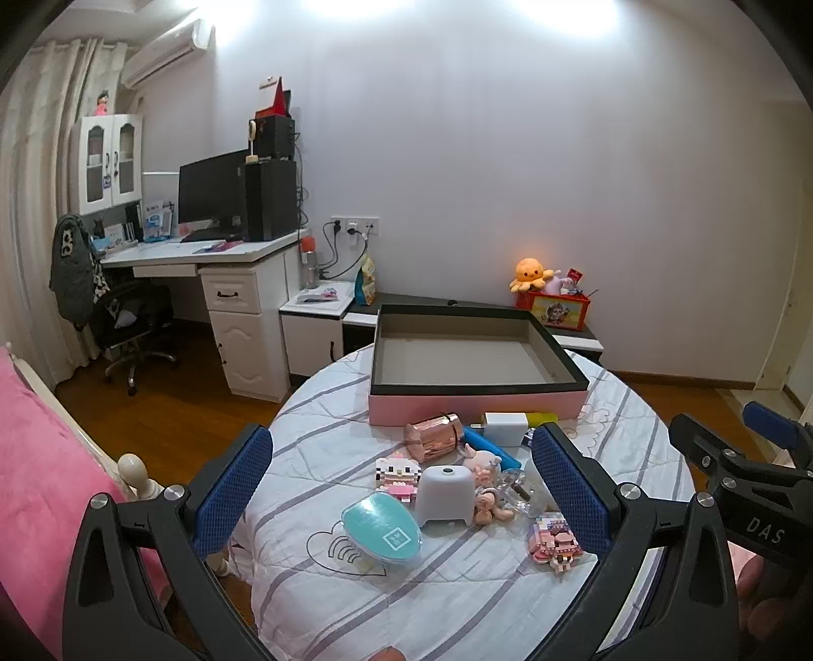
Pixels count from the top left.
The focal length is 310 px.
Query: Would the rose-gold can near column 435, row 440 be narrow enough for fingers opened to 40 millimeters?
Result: no
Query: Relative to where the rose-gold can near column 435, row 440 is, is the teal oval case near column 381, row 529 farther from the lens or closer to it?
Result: closer
